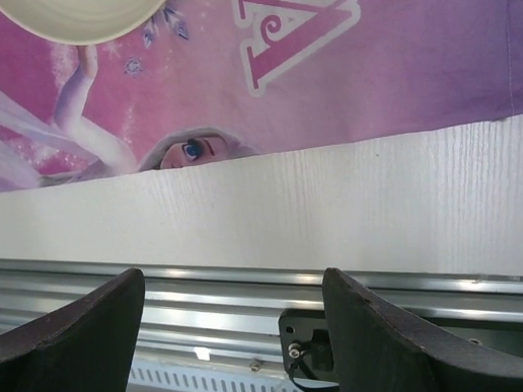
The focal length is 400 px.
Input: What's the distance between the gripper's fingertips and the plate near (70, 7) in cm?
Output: My estimate: 24.8 cm.
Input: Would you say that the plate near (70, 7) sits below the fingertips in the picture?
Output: No.
